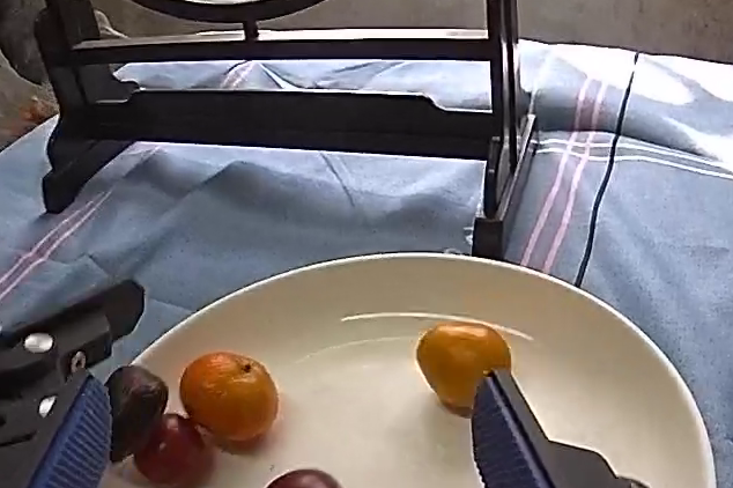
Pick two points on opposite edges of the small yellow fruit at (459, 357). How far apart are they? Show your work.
Actual size ≈ 3.5 cm
Edge pixels: (431, 386), (490, 327)
Size in pixels = √((490 - 431)² + (386 - 327)²) = 83 px
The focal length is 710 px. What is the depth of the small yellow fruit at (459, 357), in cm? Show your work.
Distance = focal length × actual size / size in pixels = 710 × 3.5 / 83 = 29.9 cm
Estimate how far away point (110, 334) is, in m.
0.18
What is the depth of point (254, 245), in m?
0.45
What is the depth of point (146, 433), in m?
0.27
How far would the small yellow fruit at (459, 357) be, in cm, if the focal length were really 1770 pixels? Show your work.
Distance = focal length × actual size / size in pixels = 1770 × 3.5 / 83 = 74.6 cm
